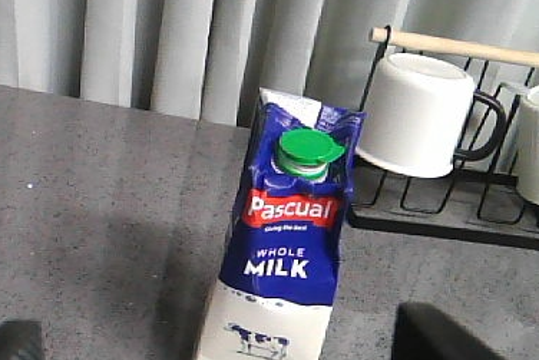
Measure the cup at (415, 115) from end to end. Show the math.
Real size ~ 13.1 cm
Edge pixels: (366, 101), (501, 140)
Apparent size = sqrt((501 - 366)**2 + (140 - 101)**2) = 141 px
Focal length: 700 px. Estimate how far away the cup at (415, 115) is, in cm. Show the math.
Distance from the camera = focal length * real size / apparent size = 700 * 13.1 / 141 = 65.0 cm
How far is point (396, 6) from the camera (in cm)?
73.9
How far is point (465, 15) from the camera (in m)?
0.750
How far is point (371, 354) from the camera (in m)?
0.533
